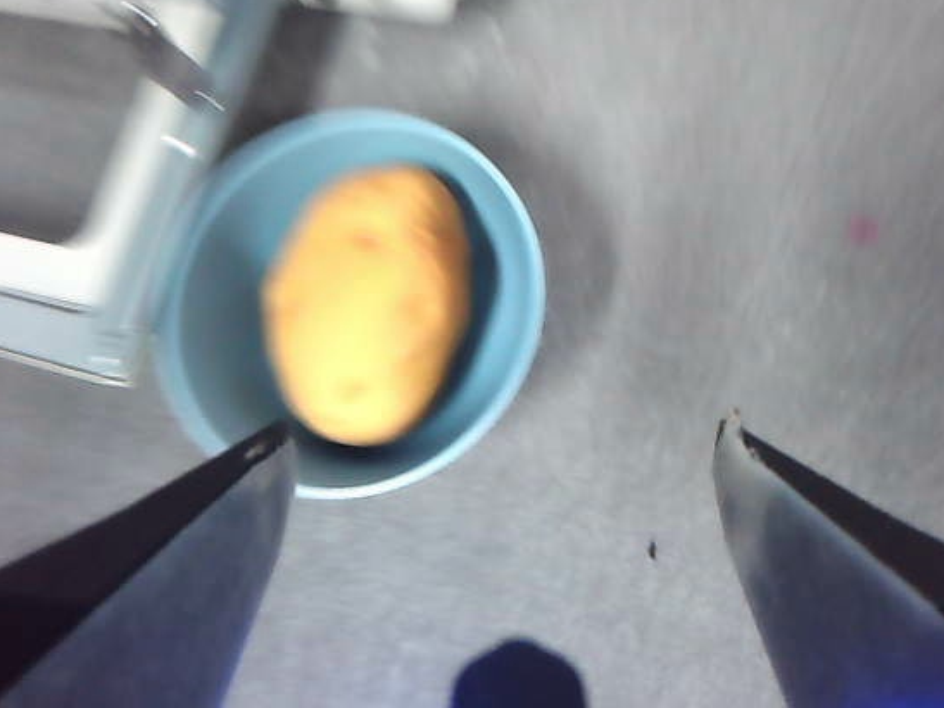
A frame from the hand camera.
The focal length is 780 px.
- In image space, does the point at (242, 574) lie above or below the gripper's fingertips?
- below
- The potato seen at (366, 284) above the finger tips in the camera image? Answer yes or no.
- yes
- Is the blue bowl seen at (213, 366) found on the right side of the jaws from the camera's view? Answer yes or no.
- no
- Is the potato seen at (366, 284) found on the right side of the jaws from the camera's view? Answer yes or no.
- no
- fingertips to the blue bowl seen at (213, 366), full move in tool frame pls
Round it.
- 10 cm to the left, then 4 cm down, then 12 cm forward
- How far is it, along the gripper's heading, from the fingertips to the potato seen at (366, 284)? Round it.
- about 11 cm
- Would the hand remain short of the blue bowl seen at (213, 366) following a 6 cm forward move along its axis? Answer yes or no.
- yes
